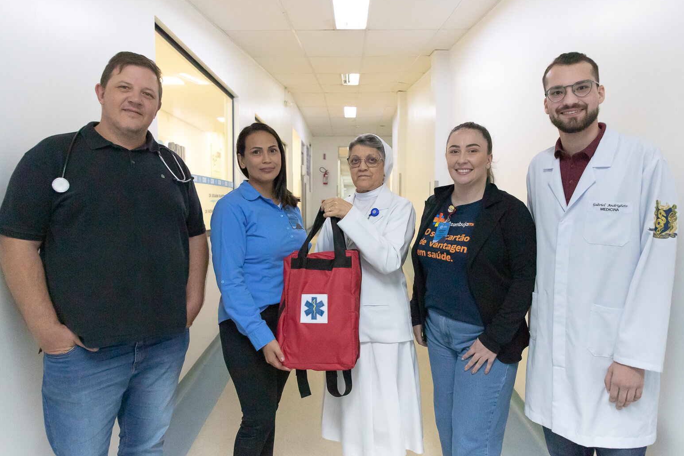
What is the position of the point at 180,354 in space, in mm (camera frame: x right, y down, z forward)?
(-628, 491, 1433)

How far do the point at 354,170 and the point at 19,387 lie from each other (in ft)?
4.51

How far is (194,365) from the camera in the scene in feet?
9.42

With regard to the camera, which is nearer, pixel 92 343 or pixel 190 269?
pixel 92 343

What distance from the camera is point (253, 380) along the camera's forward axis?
1.44 m

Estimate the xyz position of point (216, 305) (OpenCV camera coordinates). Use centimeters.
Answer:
(-116, 72, 341)

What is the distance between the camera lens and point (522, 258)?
4.14 feet

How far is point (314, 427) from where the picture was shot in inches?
93.8

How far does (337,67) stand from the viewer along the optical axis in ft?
17.0

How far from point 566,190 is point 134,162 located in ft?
4.87

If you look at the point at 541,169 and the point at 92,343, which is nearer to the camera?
the point at 92,343

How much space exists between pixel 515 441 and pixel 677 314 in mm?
1336

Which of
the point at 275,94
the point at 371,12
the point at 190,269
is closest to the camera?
the point at 190,269

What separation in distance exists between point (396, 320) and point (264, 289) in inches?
20.5

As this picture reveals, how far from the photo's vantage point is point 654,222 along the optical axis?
1040mm

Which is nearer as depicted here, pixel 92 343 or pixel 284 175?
pixel 92 343

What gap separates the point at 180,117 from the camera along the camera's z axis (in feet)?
9.61

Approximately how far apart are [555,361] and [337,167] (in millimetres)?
11304

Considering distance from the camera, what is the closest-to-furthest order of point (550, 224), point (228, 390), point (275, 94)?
point (550, 224) < point (228, 390) < point (275, 94)

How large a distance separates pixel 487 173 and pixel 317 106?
276 inches

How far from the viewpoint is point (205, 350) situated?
312cm

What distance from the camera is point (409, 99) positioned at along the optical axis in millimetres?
6473

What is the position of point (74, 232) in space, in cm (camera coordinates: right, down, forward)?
(-81, 1, 113)
